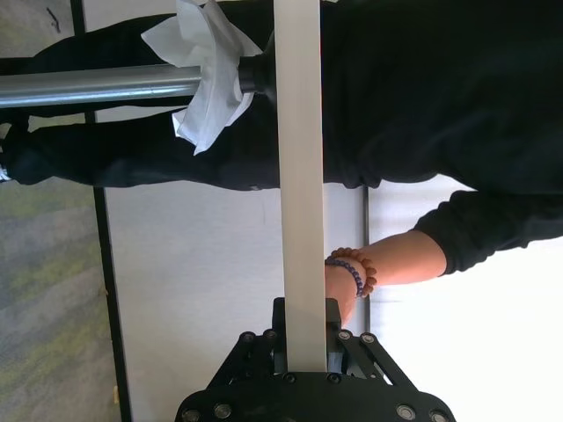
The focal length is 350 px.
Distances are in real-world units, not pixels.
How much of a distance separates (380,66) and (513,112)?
8.49 inches

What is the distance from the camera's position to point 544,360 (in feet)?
3.997

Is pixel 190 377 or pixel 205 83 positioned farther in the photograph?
pixel 190 377

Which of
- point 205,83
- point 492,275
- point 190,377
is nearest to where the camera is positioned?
point 205,83

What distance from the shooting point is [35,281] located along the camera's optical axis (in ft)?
3.299

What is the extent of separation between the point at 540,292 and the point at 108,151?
139.1 centimetres

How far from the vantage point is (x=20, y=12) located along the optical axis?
98.3 centimetres

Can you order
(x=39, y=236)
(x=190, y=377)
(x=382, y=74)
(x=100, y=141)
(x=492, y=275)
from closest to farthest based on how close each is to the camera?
(x=382, y=74) < (x=100, y=141) < (x=39, y=236) < (x=492, y=275) < (x=190, y=377)

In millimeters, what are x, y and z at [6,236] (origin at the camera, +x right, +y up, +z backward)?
(-733, -64, -915)

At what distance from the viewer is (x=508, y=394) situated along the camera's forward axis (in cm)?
125.4

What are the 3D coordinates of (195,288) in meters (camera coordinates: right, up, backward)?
(-0.323, -0.285, -1.306)

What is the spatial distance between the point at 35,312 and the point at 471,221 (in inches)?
45.41

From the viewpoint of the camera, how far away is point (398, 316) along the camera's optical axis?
1.248 metres

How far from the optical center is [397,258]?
543mm

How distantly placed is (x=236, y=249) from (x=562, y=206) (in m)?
0.953

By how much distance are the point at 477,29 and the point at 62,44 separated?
758 millimetres

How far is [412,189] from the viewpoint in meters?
1.165

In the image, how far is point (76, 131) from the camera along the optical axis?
2.431 ft

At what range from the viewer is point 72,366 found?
114.0 cm

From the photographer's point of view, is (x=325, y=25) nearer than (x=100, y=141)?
Yes

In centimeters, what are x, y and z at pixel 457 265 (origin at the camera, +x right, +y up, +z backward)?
(30.1, -8.9, -58.9)

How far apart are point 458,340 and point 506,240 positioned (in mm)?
808

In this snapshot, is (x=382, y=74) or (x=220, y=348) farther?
(x=220, y=348)
